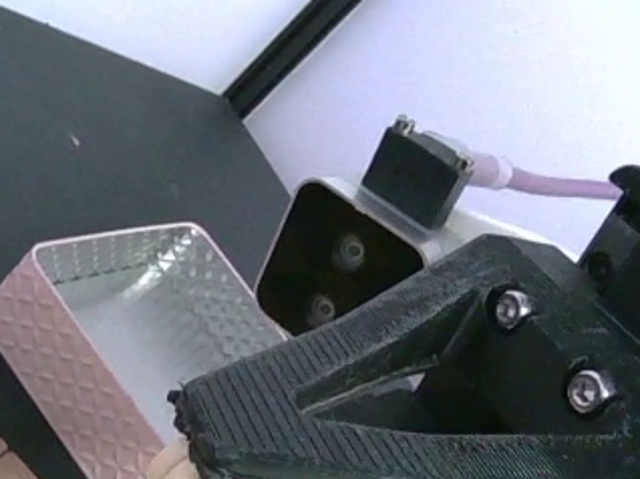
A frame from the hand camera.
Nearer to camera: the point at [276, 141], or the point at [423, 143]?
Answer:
The point at [423, 143].
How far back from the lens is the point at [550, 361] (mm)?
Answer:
131 millimetres.
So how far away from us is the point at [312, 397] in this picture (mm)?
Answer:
118 millimetres.
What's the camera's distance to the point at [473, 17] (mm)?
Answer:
838 millimetres.
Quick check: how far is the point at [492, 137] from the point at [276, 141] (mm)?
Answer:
251 millimetres.
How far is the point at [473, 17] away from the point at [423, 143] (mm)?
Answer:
686 millimetres.
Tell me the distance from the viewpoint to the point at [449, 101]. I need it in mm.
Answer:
839 millimetres.
